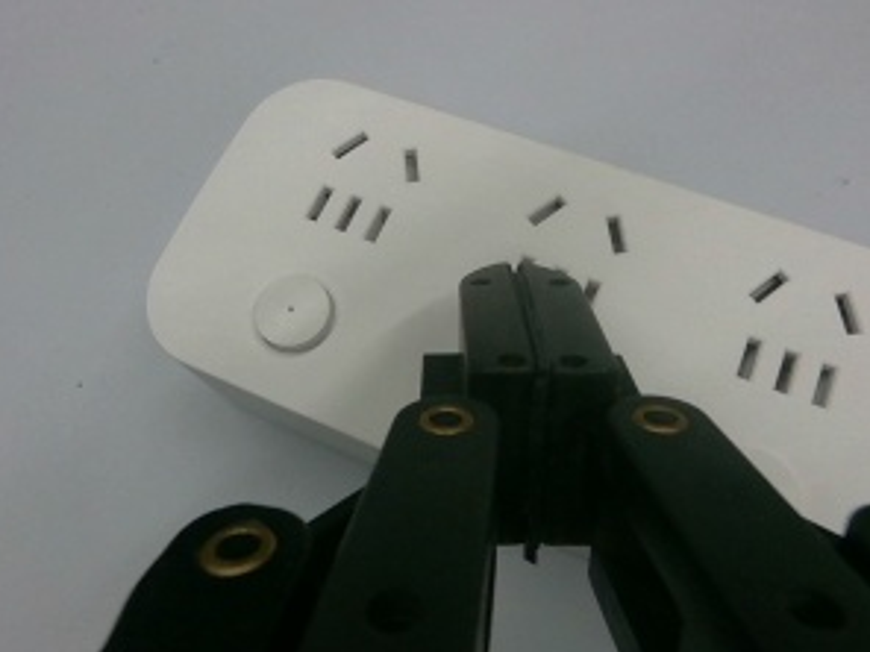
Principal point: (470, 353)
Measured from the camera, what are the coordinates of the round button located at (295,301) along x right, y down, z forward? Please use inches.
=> -1.3, -0.4, 4.6
